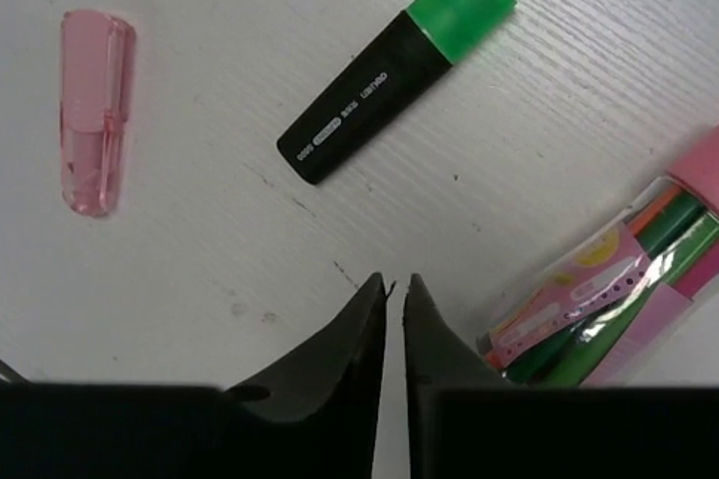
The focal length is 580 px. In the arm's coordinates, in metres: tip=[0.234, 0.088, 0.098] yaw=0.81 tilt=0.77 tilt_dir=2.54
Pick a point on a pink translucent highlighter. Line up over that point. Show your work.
Pink translucent highlighter: pixel (98, 42)
Spot straight below the gripper: (437, 235)
Offset right in the picture ≈ -0.137 m
Offset up in the picture ≈ 0.076 m
Picture right, in the arm's axes = (cos(yaw), sin(yaw)) = (cos(0.81), sin(0.81)) = (0.689, 0.724)
Picture up, in the arm's axes = (-sin(yaw), cos(yaw)) = (-0.724, 0.689)
Move = offset right * picture right + offset up * picture up = -0.137 * (0.689, 0.724) + 0.076 * (-0.724, 0.689) = (-0.149, -0.047) m
New position = tip + move = (0.234, 0.088) + (-0.149, -0.047) = (0.085, 0.041) m
Length of the move = sqrt((-0.149)^2 + (-0.047)^2) = 0.156 m
Lined up to begin with (within 0.02 m)? 0.156 >= 0.02, so no
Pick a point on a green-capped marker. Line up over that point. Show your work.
Green-capped marker: pixel (467, 2)
Spot straight below the gripper: (437, 235)
Offset right in the picture ≈ 0.012 m
Offset up in the picture ≈ 0.086 m
Picture right, in the arm's axes = (cos(yaw), sin(yaw)) = (cos(0.81), sin(0.81)) = (0.689, 0.724)
Picture up, in the arm's axes = (-sin(yaw), cos(yaw)) = (-0.724, 0.689)
Move = offset right * picture right + offset up * picture up = 0.012 * (0.689, 0.724) + 0.086 * (-0.724, 0.689) = (-0.054, 0.068) m
New position = tip + move = (0.234, 0.088) + (-0.054, 0.068) = (0.180, 0.156) m
Length of the move = sqrt((-0.054)^2 + 0.068^2) = 0.087 m
Lined up to begin with (within 0.02 m)? 0.087 >= 0.02, so no
